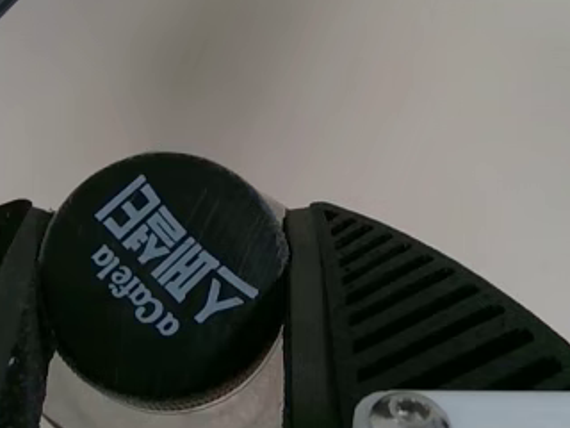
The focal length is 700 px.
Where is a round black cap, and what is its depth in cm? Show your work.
Location: (166, 255)
Edges: (153, 403), (172, 154)
Span in pixels = sqrt((172 - 153)**2 + (403 - 154)**2) = 250 px
Real span ~ 3.9 cm
Depth = focal length * real span / span in pixels = 700 * 3.9 / 250 = 10.9 cm
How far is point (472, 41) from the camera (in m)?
0.403
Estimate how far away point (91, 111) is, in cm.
39.1
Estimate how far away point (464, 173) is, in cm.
36.8
